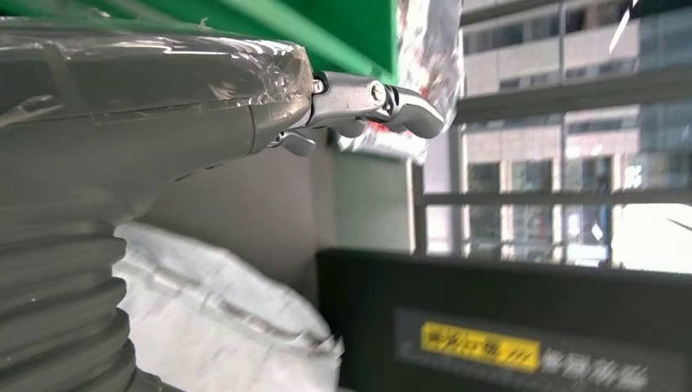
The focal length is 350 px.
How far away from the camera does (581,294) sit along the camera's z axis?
0.241 meters

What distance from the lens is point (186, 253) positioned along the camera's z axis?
0.236 m

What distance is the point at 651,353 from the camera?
22.2 centimetres

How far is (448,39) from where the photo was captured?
0.580 metres

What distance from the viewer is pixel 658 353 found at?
0.724ft

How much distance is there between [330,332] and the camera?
14.15 inches

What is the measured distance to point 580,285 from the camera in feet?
0.791
